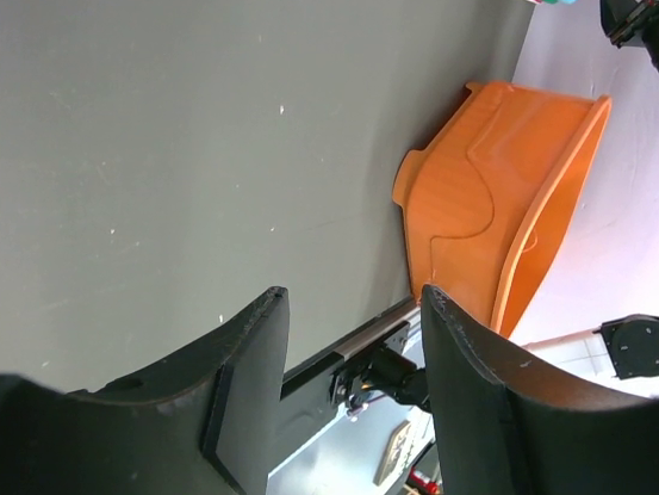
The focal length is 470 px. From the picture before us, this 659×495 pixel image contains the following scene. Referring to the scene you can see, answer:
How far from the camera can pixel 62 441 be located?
4.3cm

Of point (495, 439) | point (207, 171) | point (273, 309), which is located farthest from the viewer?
point (207, 171)

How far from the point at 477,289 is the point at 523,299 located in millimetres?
279

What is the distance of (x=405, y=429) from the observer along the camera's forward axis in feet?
3.410

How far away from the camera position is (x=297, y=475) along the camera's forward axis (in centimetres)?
68.8

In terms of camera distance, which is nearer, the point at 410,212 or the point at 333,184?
the point at 333,184

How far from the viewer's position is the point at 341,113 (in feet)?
1.396

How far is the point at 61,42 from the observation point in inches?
9.12

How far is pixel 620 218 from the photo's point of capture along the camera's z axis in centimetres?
73.8

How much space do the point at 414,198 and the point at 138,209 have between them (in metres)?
0.330

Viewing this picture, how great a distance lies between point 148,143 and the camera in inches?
11.44

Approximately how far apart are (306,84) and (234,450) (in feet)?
1.101

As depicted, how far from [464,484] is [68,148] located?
0.842ft

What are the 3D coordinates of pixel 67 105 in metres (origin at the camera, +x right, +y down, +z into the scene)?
(-0.137, -0.074, 0.246)

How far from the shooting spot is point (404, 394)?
652 millimetres

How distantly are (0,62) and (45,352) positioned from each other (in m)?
0.172

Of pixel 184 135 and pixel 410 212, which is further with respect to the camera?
pixel 410 212

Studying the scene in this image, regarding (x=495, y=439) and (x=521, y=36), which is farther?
(x=521, y=36)

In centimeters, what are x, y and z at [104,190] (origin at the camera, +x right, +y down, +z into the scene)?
(-13.4, -3.4, 28.2)

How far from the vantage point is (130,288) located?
32.6 cm

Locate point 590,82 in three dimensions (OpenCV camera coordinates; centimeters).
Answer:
(41.9, -26.4, 71.7)

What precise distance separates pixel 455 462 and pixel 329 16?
0.351 m

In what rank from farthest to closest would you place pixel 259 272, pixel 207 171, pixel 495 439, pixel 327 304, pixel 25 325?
pixel 327 304
pixel 259 272
pixel 207 171
pixel 25 325
pixel 495 439
